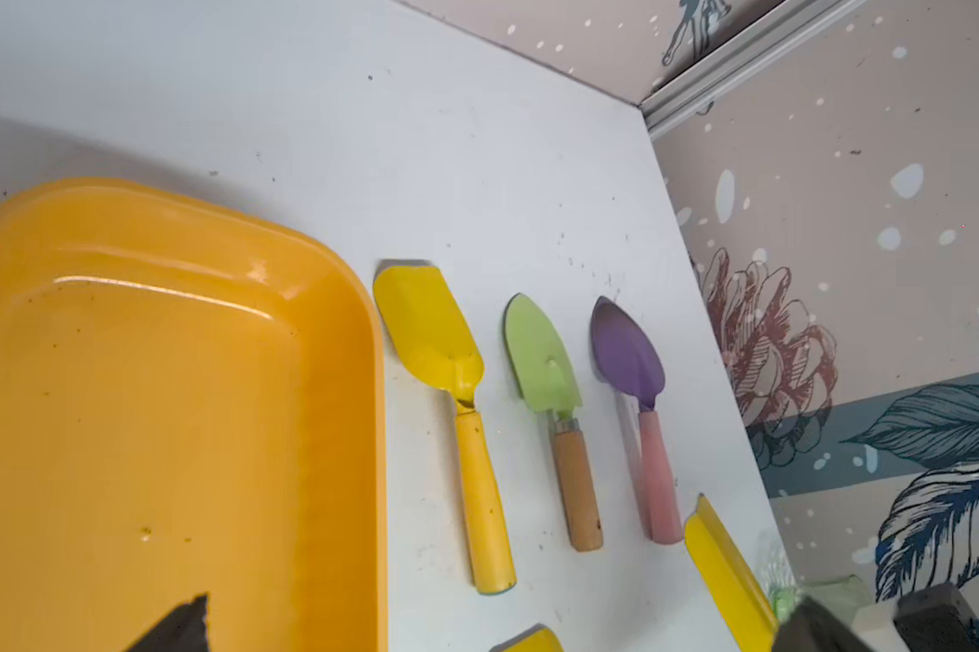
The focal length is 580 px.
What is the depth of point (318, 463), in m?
0.296
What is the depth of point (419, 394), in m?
0.381
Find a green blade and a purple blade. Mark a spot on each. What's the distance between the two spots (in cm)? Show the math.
Green blade: at (535, 344), depth ≈ 46.4 cm
Purple blade: at (626, 359), depth ≈ 52.6 cm
Difference in the image plane ≈ 8.8 cm
Depth difference = 52.6 - 46.4 = 6.2 cm
Total distance = √(difference in the image plane² + depth difference²) = √(8.8² + 6.2²) = 10.8 cm
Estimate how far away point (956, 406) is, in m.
0.611
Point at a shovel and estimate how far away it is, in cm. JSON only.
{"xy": [425, 323], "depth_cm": 37.4}
